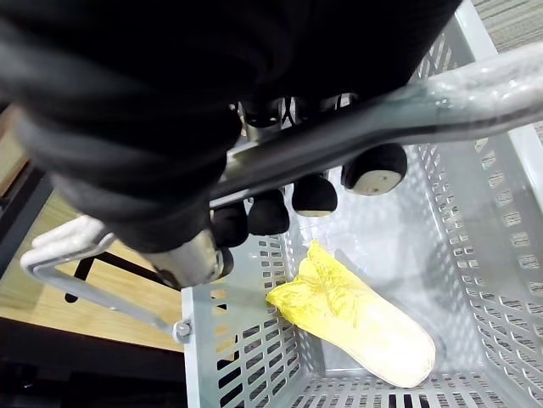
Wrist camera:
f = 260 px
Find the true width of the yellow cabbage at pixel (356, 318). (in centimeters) 7.2
